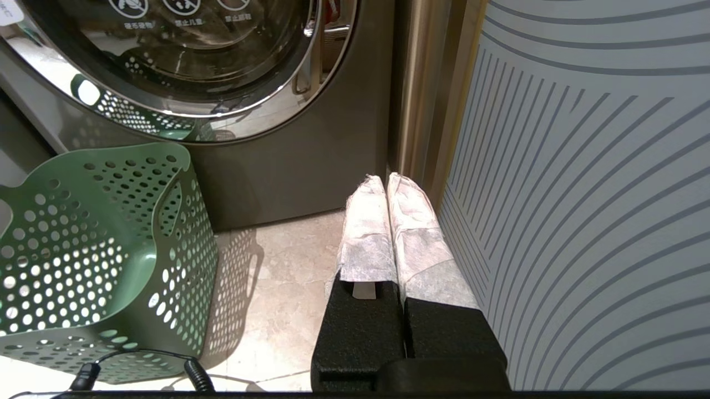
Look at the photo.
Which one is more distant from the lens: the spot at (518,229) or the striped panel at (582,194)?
The spot at (518,229)
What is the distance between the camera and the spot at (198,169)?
~75.3 centimeters
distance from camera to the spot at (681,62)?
~15.4 centimeters
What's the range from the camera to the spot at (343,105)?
~72.0 centimeters
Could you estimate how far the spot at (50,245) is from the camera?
~65.5 centimeters
